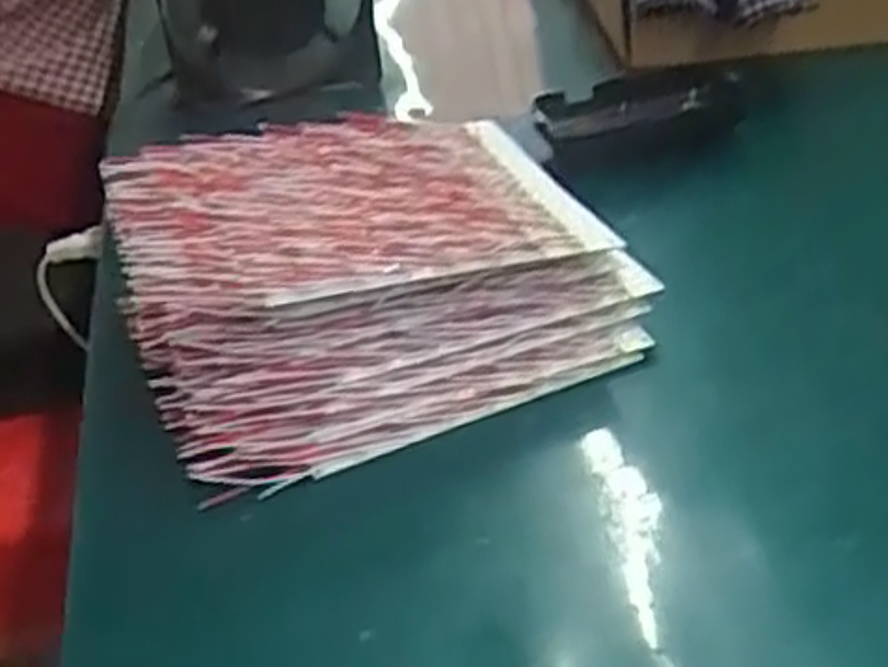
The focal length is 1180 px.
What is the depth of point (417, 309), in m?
0.46
